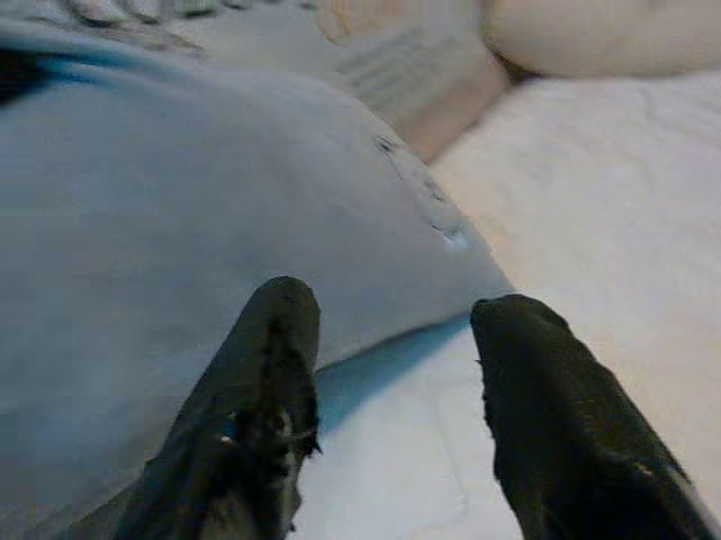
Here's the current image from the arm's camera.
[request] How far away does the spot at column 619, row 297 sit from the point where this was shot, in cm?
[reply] 34.8 centimeters.
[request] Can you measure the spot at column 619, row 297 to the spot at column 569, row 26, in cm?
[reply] 69.8 centimeters.
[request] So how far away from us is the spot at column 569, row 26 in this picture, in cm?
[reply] 83.5 centimeters.
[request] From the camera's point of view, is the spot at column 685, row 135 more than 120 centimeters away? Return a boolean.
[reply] False
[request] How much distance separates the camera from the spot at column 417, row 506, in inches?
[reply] 9.5 inches.
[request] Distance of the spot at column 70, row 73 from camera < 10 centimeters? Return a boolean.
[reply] False
